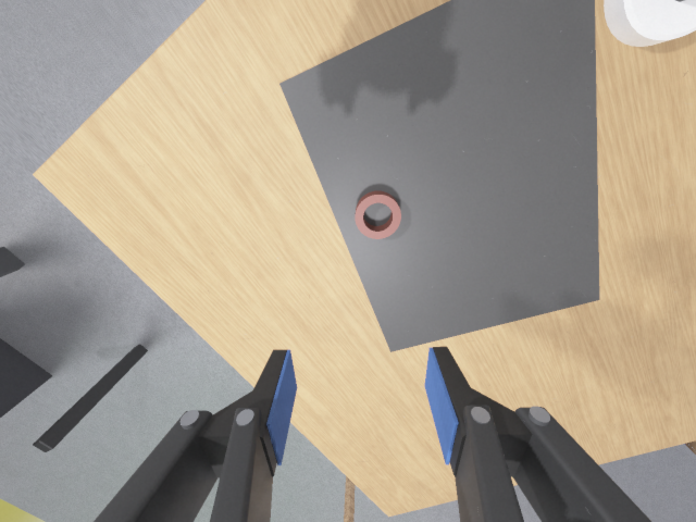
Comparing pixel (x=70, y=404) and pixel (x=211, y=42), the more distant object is pixel (x=70, y=404).
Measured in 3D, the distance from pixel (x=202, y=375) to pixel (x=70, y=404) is 43.1 inches.
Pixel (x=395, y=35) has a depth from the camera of 9.8 inches.
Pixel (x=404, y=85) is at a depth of 10.5 inches.
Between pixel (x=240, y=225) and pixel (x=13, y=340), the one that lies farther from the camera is pixel (x=13, y=340).
